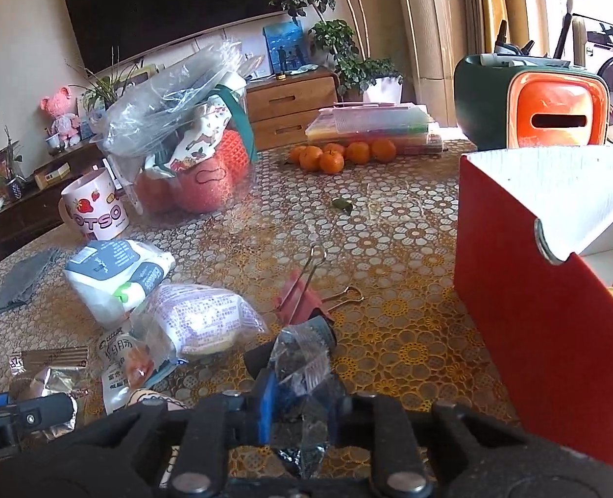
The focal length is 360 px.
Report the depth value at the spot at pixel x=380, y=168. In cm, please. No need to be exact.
50 cm
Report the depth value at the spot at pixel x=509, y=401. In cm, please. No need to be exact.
18 cm
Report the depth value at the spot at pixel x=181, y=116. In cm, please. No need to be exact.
43 cm
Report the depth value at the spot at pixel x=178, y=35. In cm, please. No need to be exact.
159 cm
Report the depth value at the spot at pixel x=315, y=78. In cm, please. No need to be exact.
155 cm
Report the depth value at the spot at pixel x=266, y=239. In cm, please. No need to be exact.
39 cm
